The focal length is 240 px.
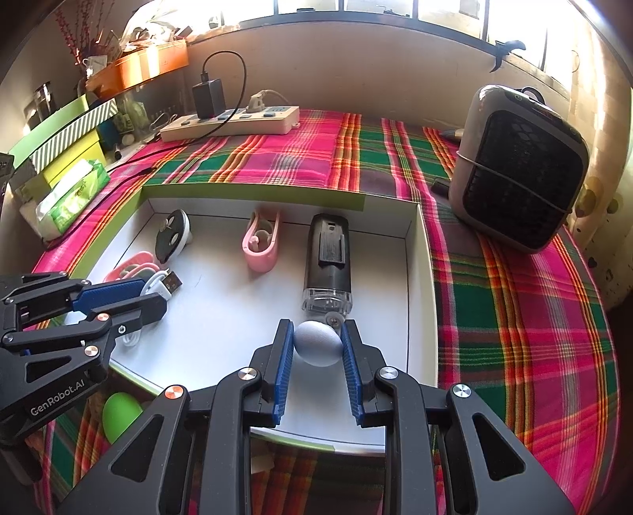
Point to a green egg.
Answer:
[119,412]

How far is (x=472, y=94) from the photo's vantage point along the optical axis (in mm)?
303

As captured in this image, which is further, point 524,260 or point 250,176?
point 250,176

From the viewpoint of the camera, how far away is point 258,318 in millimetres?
138

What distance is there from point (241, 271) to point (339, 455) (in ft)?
0.417

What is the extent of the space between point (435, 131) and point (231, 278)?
0.422m

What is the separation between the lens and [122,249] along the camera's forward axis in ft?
0.551

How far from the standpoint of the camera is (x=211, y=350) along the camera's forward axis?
0.410 feet

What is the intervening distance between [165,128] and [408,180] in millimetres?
421

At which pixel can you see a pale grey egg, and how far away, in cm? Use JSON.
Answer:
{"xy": [317, 343], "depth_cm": 10.7}

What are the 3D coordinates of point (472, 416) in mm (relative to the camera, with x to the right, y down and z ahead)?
(48, 46, 52)

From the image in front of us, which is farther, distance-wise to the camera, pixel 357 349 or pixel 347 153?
pixel 347 153

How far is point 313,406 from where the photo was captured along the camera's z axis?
0.355ft

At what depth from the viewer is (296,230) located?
181 mm

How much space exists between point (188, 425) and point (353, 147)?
1.039ft

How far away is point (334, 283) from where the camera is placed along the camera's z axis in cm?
12.9

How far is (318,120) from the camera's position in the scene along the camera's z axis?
35.5 centimetres

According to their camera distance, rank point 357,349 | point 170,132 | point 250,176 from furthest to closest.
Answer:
point 170,132 > point 250,176 > point 357,349

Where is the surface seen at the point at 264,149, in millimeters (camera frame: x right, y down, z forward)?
(-64, -145, 278)
